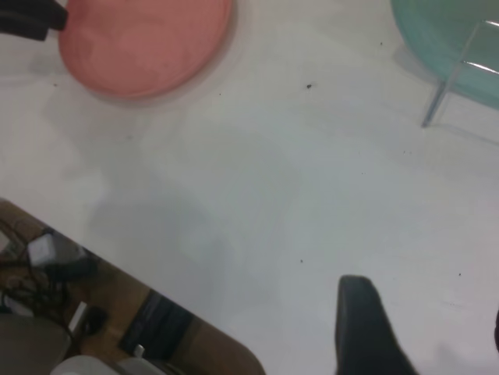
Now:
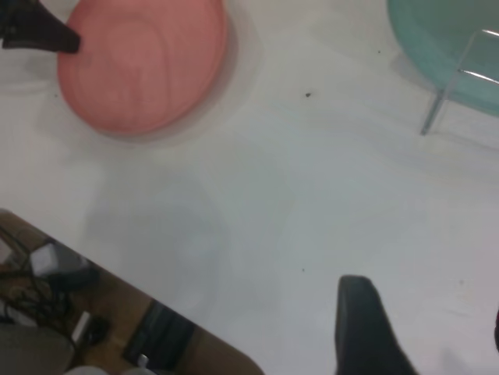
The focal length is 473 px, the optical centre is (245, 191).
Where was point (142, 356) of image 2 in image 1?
[138, 346]
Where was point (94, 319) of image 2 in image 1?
[91, 309]
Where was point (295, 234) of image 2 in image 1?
[295, 226]
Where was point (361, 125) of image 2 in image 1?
[362, 117]
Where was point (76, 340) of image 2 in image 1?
[72, 330]
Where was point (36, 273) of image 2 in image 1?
[33, 263]
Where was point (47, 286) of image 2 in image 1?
[44, 276]
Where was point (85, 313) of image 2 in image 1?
[82, 304]
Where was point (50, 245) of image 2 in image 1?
[48, 236]
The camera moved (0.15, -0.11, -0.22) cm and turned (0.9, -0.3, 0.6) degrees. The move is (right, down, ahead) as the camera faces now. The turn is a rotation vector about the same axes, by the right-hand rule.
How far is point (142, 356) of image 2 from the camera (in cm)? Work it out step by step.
Match in image 1: (138, 346)
Lens distortion: small
Corrected for the turn = (138, 346) rotated by (-0.9, 0.3, -0.6) degrees = (142, 355)
Disparity in y = 355 - 356 = -1 px, too small to triangulate
Depth ~ 132.3 cm
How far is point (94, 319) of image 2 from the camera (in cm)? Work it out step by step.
Match in image 1: (91, 309)
Lens distortion: small
Corrected for the turn = (91, 309) rotated by (-0.9, 0.3, -0.6) degrees = (94, 318)
Disparity in y = 318 - 319 = -1 px, too small to triangulate
Depth ~ 137.9 cm
